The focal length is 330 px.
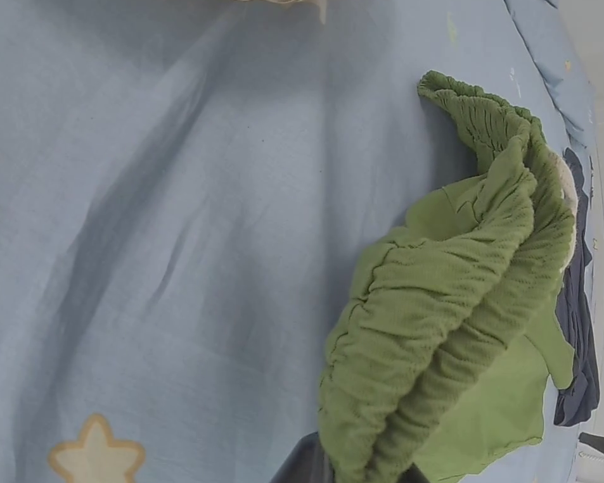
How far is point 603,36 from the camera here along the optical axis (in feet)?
3.52

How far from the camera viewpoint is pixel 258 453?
132 mm

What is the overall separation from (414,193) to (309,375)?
141 millimetres

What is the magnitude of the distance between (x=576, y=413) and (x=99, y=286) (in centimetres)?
77.8

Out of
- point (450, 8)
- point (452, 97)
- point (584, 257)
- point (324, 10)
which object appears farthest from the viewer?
point (584, 257)

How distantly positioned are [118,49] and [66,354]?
11.6cm

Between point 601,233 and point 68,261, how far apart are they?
1276 millimetres

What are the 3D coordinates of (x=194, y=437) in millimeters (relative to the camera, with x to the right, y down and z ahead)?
(-45, 77, 118)

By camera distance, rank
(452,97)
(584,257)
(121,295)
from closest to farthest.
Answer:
(121,295)
(452,97)
(584,257)

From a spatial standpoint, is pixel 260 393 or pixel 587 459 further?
pixel 587 459

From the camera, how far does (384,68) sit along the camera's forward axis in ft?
0.71

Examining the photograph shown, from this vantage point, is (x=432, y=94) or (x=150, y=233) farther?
(x=432, y=94)

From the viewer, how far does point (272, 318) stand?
146mm

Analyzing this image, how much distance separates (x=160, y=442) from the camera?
0.360 ft

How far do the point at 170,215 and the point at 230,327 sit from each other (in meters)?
0.05

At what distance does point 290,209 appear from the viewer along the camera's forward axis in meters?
0.16

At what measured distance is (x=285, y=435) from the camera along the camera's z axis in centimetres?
14.1

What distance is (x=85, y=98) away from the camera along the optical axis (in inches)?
4.27

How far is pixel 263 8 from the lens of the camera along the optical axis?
0.514ft

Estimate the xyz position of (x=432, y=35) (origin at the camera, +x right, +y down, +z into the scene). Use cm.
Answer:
(11.7, -19.8, 26.9)

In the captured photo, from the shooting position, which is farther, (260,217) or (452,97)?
(452,97)

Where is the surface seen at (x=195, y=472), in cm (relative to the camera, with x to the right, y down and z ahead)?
(-4.7, 9.3, 11.5)

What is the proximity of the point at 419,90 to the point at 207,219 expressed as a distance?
0.20 m
